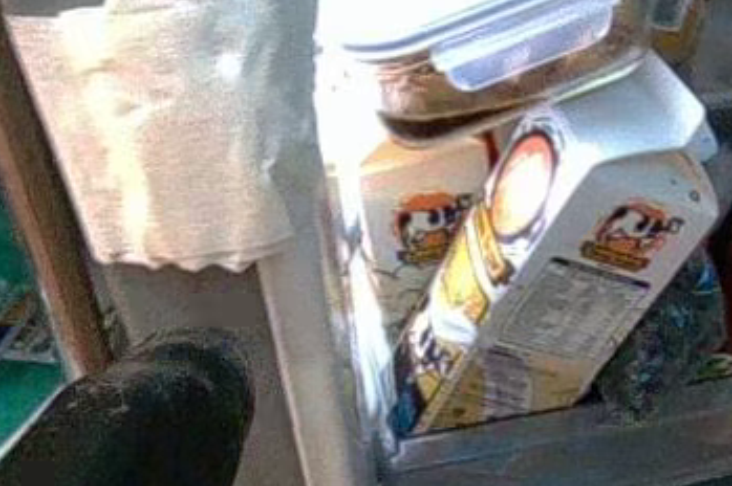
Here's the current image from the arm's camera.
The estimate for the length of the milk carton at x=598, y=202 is 0.20 meters.
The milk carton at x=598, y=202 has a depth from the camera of 0.33 meters.
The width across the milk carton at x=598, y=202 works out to 0.09 meters.
